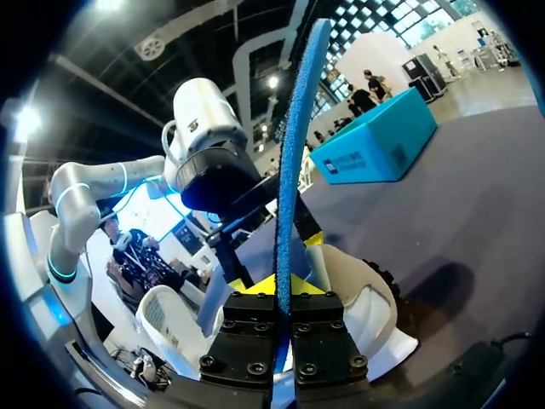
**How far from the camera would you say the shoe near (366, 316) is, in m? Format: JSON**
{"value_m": 0.084}

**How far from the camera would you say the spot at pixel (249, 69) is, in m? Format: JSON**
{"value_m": 4.706}

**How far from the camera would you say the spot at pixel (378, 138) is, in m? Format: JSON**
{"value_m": 0.307}

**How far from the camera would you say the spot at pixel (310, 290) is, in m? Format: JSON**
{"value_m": 0.091}

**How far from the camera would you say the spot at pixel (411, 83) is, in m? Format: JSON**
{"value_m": 3.092}

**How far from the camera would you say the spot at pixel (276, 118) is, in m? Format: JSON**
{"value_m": 6.824}

